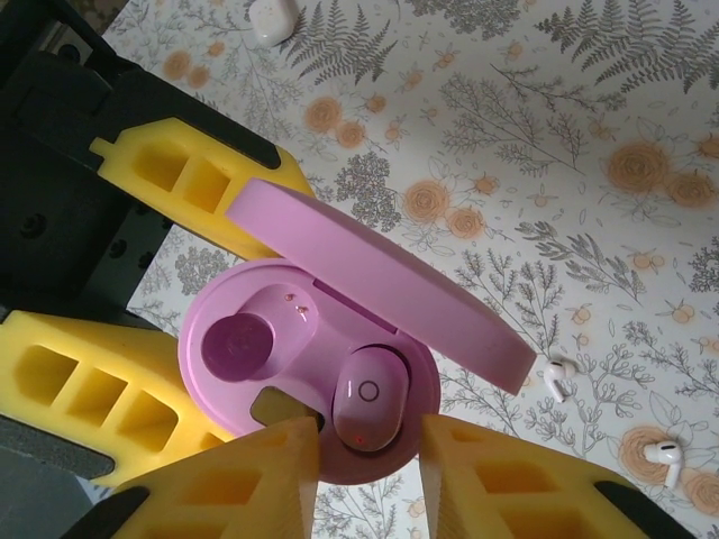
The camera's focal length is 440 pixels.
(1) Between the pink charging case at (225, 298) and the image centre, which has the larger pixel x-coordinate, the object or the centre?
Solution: The centre
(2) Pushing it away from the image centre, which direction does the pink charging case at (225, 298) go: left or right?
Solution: Left
